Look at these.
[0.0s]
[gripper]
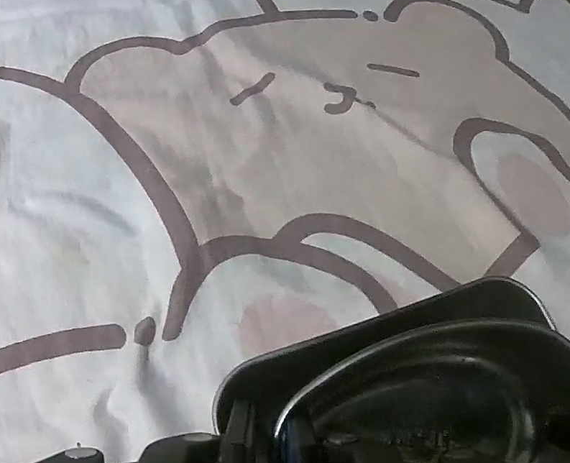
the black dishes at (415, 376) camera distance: 159 mm
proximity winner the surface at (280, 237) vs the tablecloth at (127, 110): the surface at (280, 237)
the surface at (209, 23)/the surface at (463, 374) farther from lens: the surface at (209, 23)
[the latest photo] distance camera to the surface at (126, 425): 204 mm
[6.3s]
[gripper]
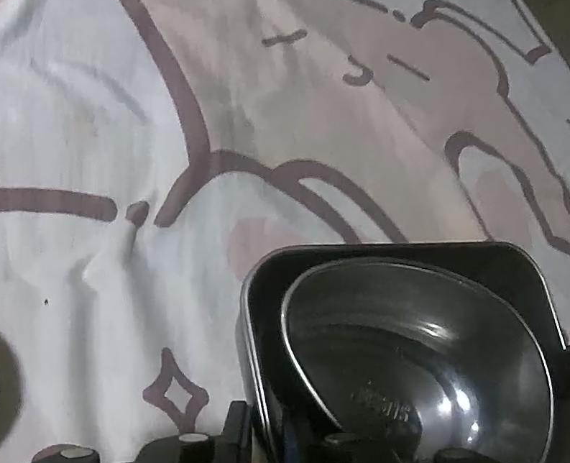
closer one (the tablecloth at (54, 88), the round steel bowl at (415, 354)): the round steel bowl
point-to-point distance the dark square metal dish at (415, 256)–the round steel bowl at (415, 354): 37 mm
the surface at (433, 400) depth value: 194 mm
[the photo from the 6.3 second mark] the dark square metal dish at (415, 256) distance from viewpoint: 201 mm
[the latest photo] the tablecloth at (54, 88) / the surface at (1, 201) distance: 70 mm
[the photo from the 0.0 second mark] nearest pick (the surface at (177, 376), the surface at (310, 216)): the surface at (177, 376)
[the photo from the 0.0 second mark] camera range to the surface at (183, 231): 260 mm
